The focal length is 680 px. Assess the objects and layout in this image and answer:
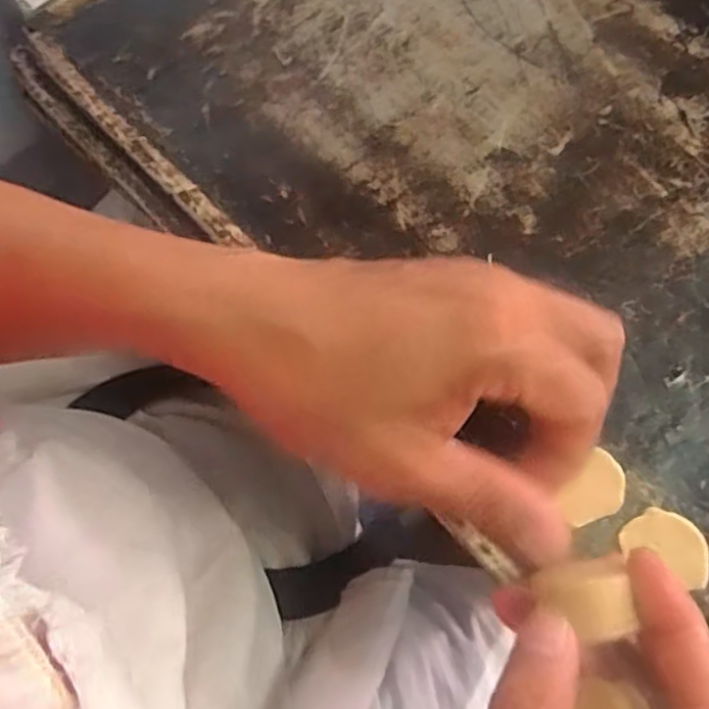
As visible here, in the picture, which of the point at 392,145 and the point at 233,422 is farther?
the point at 233,422

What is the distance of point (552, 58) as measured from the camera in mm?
343

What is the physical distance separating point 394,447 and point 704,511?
0.144 m

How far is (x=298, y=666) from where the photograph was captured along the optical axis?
45.9cm

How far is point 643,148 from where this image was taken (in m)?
0.320

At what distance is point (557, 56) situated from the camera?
34.1 centimetres

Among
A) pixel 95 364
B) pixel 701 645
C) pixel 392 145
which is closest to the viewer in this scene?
pixel 701 645

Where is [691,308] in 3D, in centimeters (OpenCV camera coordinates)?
(15.8, -2.2, 29.7)

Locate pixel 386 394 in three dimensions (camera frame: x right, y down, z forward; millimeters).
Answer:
(12, 11, 217)

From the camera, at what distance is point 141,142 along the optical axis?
0.350 meters

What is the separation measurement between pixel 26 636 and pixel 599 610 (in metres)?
0.186

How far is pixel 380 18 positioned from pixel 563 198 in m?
0.150

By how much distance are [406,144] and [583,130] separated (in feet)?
0.305

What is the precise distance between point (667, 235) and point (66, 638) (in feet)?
0.960

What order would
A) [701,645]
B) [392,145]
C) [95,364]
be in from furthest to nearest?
[95,364]
[392,145]
[701,645]

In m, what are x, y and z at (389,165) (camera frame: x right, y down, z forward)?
(0.019, -0.099, 0.337)

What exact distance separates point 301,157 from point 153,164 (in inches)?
2.87

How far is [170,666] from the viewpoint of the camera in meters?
0.295

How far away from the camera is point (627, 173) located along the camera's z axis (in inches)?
12.52

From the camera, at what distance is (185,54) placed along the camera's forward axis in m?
0.368

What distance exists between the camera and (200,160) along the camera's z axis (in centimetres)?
34.7

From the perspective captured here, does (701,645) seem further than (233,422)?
No
